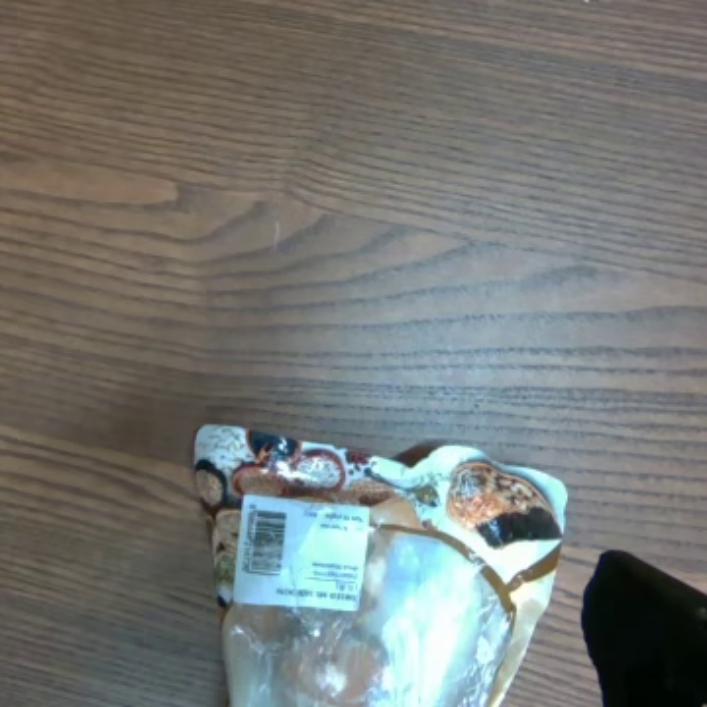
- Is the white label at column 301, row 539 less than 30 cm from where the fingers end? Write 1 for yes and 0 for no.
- 1
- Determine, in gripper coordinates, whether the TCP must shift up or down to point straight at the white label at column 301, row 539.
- down
